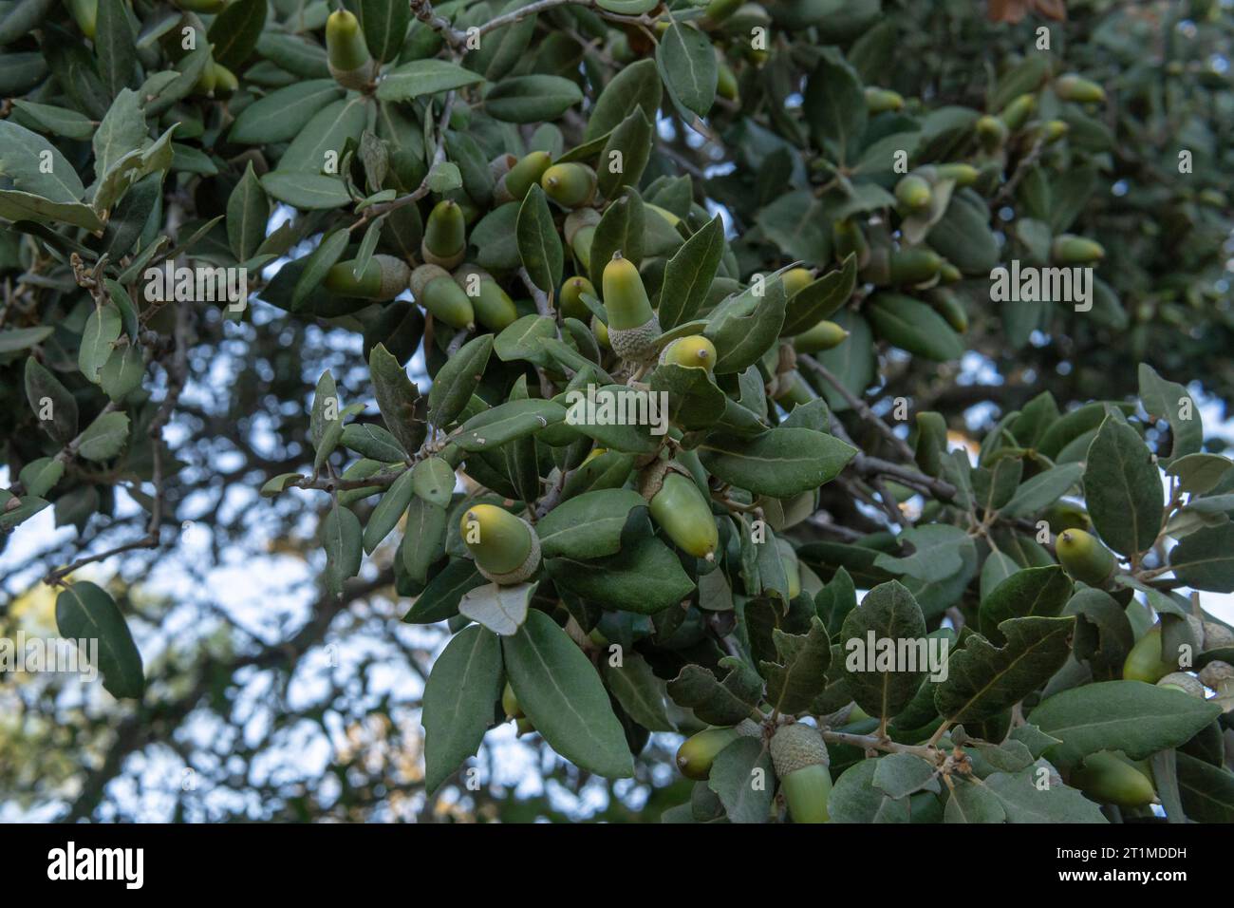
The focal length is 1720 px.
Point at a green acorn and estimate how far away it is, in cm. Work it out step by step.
Position in the image: (628, 312)
Endpoints: (615, 252), (640, 361)
Apparent size = sqrt((640 - 615)^2 + (361 - 252)^2) = 112 px
True size ≈ 3.1 cm
Depth = focal length * true size / apparent size = 1720 * 3.1 / 112 = 47.6 cm
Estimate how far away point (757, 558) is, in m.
0.505
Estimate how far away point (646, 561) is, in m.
0.477
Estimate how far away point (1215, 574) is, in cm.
54.8
